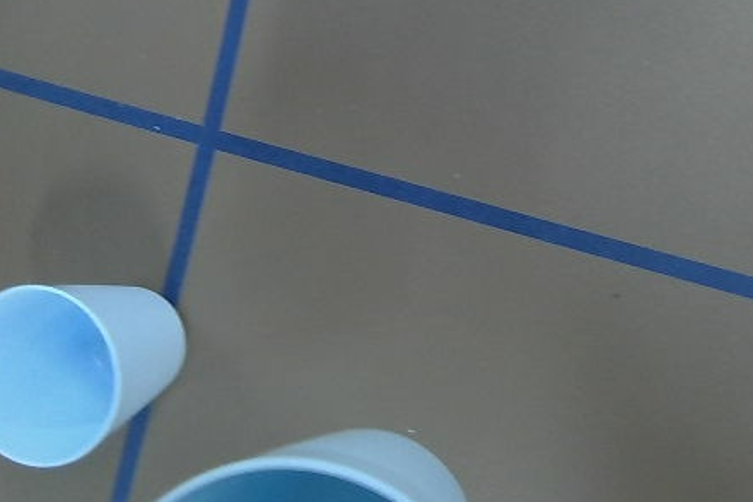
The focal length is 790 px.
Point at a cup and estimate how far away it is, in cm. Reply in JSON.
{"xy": [58, 362], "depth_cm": 38.9}
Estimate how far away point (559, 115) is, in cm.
37.7
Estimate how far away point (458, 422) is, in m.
0.388
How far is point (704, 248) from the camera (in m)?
0.367
